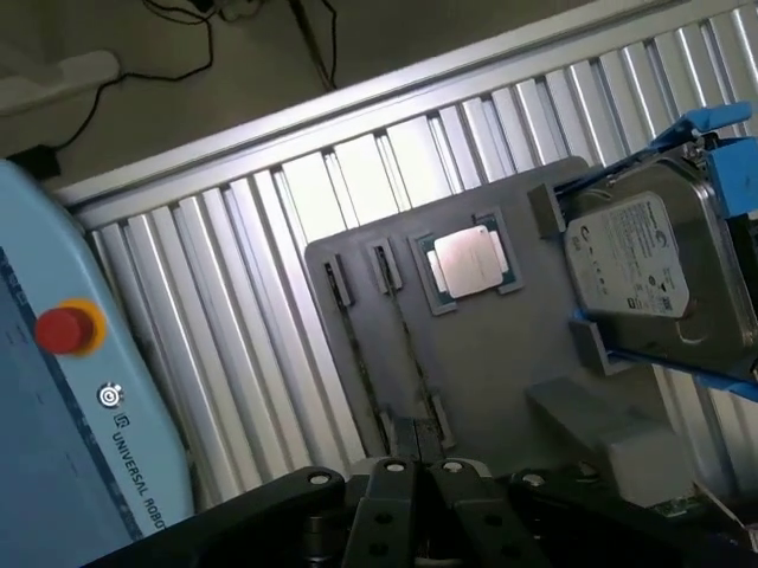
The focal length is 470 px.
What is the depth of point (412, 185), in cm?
33.2
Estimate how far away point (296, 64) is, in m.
1.19
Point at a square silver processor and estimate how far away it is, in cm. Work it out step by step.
Location: (467, 259)
Edges: (433, 272), (503, 251)
Apparent size = √((503 − 433)² + (272 − 251)²) = 73 px
Real size ≈ 4.9 cm
Distance from the camera = focal length × real size / apparent size = 470 × 4.9 / 73 = 31.5 cm
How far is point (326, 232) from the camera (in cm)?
33.5
